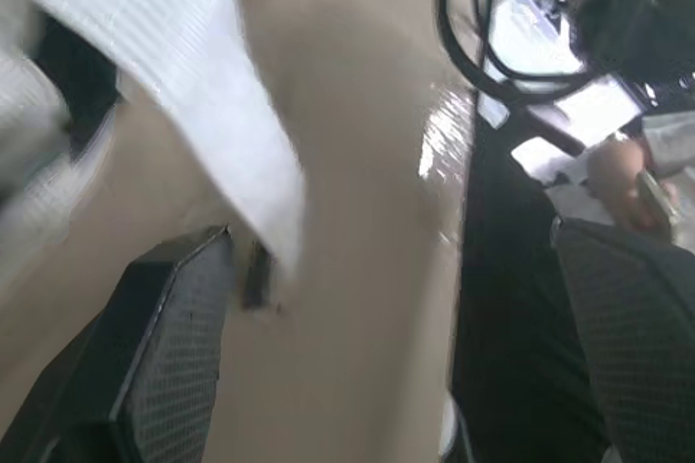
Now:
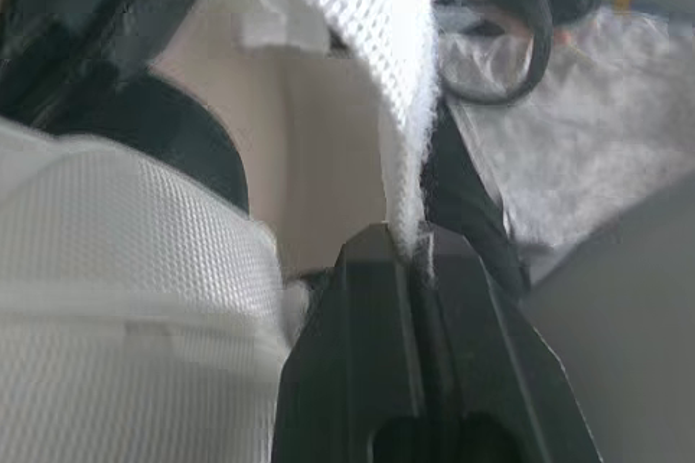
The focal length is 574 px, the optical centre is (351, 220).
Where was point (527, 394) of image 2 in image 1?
on the gripper
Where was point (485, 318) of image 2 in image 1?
on the gripper
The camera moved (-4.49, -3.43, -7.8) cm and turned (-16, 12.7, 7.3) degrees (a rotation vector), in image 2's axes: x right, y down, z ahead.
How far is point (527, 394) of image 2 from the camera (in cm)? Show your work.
In image 1: it moves with the camera, so can't triangulate
Estimated depth ≈ 6.0 cm
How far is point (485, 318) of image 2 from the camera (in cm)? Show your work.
In image 1: it moves with the camera, so can't triangulate
Estimated depth ≈ 6.8 cm
